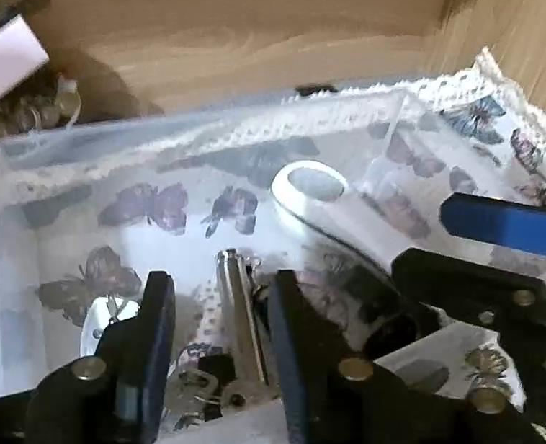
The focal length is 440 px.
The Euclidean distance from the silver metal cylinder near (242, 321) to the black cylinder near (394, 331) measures 3 inches.
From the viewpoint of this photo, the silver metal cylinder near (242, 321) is 9 inches away.
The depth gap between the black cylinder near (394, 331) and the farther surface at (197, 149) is 3 inches.
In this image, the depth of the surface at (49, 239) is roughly 9 inches.
